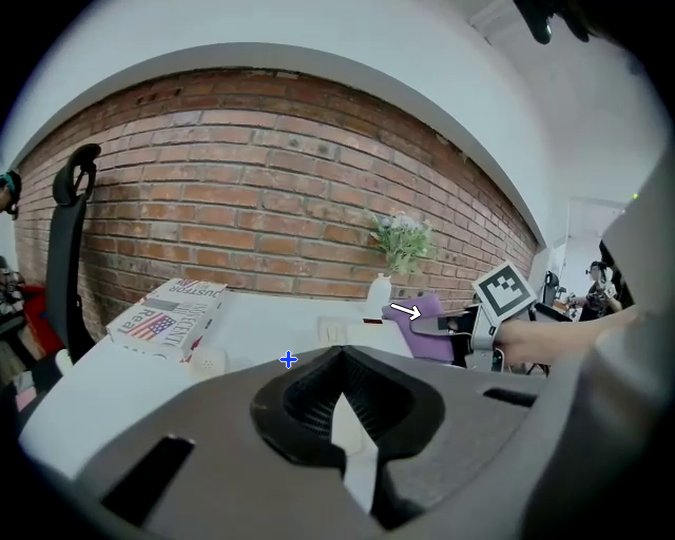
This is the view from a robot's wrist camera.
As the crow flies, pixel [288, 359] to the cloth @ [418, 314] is 25.0 cm.
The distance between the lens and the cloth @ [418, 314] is 26.3 cm.
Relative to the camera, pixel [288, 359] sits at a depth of 8.3 cm.
